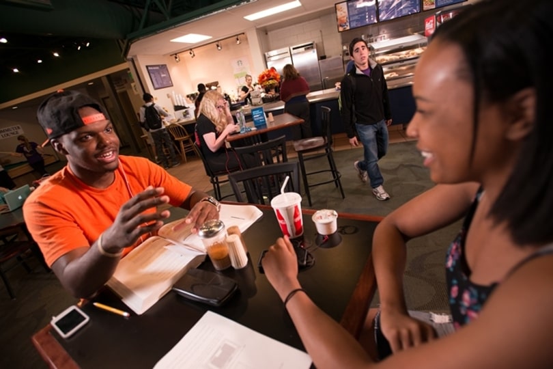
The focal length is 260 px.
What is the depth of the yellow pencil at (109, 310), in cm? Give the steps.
Edges: (92, 303), (130, 316)
Physical size across the line of sight ≈ 14.0 cm
Apparent size = √((130 − 92)² + (316 − 303)²) = 40 px
Depth = focal length × physical size ÷ apparent size = 260 × 14.0 ÷ 40 = 91.0 cm
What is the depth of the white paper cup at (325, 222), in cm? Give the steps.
Edges: (325, 209), (325, 235)
Physical size across the line of sight ≈ 10.9 cm
Apparent size = 235 − 209 = 26 px
Depth = focal length × physical size ÷ apparent size = 260 × 10.9 ÷ 26 = 109.0 cm
